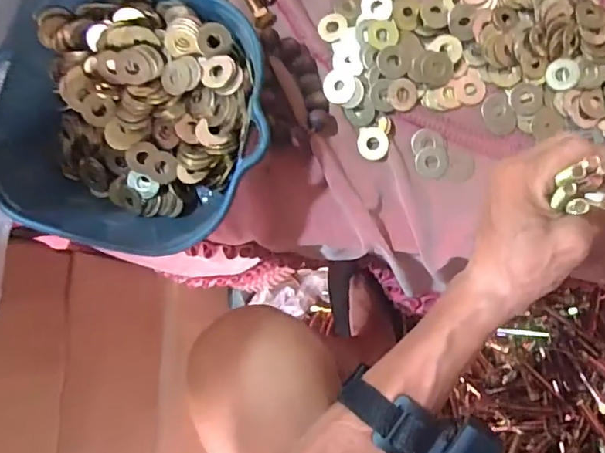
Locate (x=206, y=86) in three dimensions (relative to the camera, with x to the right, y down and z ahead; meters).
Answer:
(-0.068, -0.101, 0.377)

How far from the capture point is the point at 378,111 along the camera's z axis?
39.8 centimetres

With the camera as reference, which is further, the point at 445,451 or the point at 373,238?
the point at 373,238

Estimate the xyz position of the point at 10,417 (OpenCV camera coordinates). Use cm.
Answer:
(-23.4, 15.4, 45.4)

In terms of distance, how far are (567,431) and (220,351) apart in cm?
51.8

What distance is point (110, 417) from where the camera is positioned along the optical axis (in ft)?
1.907

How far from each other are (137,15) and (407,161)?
22.2 cm

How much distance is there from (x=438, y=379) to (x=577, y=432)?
449mm

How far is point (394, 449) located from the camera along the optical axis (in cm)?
32.9

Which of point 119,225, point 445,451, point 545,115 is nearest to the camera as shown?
point 445,451

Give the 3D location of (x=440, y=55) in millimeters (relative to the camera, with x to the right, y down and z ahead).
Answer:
(107, -132, 385)

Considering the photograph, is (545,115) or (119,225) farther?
(119,225)

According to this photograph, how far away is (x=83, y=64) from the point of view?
39.6 cm

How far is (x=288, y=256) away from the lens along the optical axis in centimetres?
50.5

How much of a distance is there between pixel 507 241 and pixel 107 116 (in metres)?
0.300

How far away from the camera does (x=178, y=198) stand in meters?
0.417

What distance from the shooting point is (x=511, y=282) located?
0.320 meters

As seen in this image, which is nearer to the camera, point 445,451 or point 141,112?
point 445,451

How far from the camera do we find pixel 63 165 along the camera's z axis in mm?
415

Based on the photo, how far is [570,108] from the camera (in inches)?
14.69

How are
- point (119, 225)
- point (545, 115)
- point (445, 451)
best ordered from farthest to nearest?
point (119, 225) → point (545, 115) → point (445, 451)

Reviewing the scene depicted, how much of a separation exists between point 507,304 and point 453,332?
0.130ft

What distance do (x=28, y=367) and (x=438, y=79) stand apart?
1.370 feet
